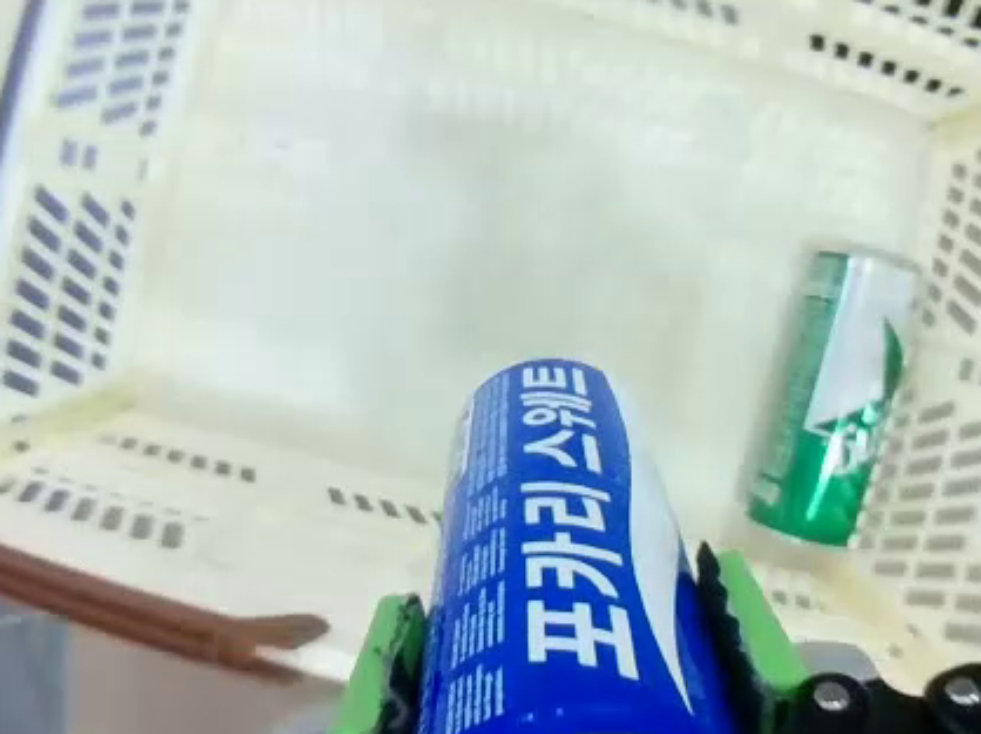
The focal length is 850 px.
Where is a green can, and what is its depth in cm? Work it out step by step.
Pixel: (839, 399)
Endpoints: (791, 538), (875, 254)
Span in the image = √((875 − 791)² + (538 − 254)²) = 296 px
Actual span ≈ 13.1 cm
Depth = focal length × actual span ÷ span in the image = 850 × 13.1 ÷ 296 = 37.6 cm
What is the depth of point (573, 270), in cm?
39.2
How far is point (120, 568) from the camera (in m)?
0.222
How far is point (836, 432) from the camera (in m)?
0.353
